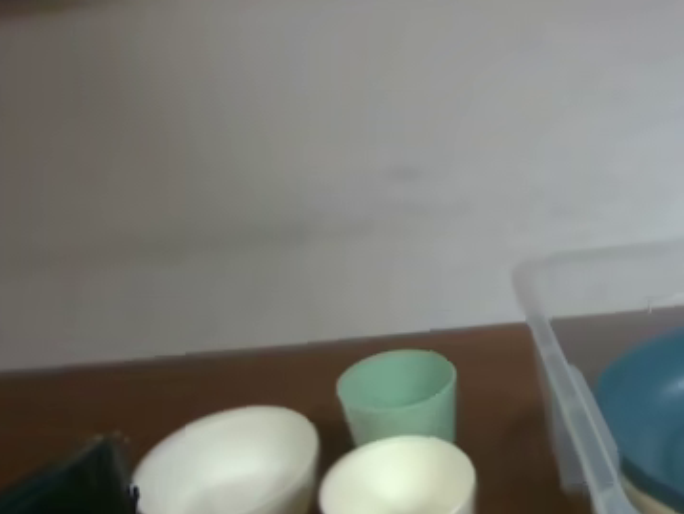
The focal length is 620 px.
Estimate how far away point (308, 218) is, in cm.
63.6
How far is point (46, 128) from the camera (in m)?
0.617
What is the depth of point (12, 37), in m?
0.594
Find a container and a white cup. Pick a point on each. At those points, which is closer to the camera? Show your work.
Container: at (562, 379), depth ≈ 29.7 cm
White cup: at (398, 505), depth ≈ 34.8 cm
Comparison: 29.7 < 34.8
Closer: container
